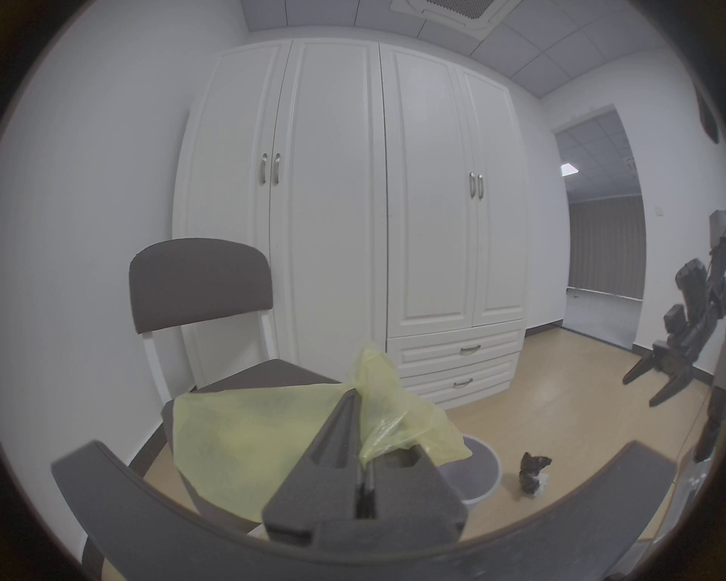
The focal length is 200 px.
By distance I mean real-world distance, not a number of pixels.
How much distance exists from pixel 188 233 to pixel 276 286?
39.4cm

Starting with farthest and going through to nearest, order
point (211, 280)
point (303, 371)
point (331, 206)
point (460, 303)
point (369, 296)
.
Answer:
point (460, 303) → point (369, 296) → point (331, 206) → point (303, 371) → point (211, 280)

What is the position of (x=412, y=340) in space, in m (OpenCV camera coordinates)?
(0.192, 0.194, 0.741)

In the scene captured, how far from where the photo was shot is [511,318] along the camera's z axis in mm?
828

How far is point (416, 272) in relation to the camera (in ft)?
2.31

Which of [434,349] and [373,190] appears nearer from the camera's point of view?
[373,190]

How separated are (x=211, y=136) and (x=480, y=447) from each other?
1.36 meters

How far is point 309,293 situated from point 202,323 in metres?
0.43

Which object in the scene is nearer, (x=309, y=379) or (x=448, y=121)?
(x=309, y=379)

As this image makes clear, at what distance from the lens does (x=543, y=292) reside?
156.8cm

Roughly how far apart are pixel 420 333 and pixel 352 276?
34.8cm

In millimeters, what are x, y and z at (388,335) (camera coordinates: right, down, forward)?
(94, 165, 722)

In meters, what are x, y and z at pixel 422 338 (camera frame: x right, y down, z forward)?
(0.234, 0.187, 0.747)

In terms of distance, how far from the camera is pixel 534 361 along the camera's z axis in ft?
3.81

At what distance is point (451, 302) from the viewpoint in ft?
2.46

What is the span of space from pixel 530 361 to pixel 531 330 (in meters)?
0.61

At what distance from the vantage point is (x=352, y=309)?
26.92 inches

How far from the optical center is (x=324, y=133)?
0.57 m

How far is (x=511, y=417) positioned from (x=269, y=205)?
138.8cm

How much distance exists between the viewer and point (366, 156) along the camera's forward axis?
23.84 inches

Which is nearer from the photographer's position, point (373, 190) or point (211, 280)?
point (211, 280)

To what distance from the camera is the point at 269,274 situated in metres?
0.57

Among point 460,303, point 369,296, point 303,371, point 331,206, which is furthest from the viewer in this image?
point 460,303
